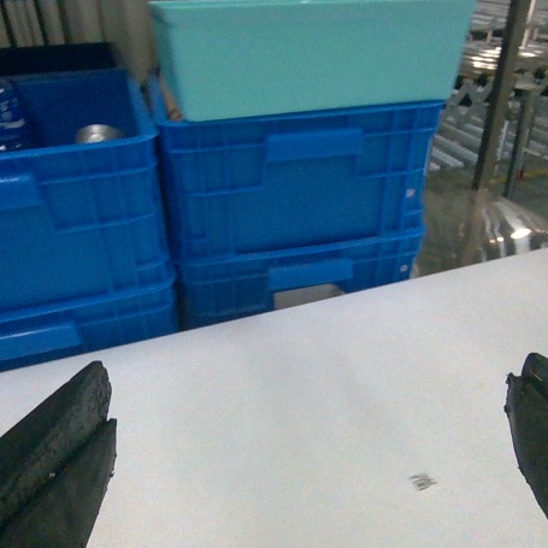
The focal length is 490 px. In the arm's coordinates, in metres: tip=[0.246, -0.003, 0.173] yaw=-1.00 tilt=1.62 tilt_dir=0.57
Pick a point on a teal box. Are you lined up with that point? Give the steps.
Teal box: pixel (249, 57)
Where the gripper would land if lowered vertically: below the picture
Error right in the picture ≈ -0.024 m
Error up in the picture ≈ 0.415 m
Picture right, in the arm's axes = (cos(yaw), sin(yaw)) = (cos(-1.00), sin(-1.00)) = (0.540, -0.841)
Picture up, in the arm's axes = (-sin(yaw), cos(yaw)) = (0.841, 0.540)
Move = error right · picture right + error up · picture up = -0.024 · (0.540, -0.841) + 0.415 · (0.841, 0.540) = (0.336, 0.244) m
Goal = tip + move = (0.246, -0.003) + (0.336, 0.244) = (0.582, 0.241) m
Length of the move = √(0.336² + 0.244²) = 0.415 m
Lined up (within 0.02 m)? 0.415 ≥ 0.02, so no
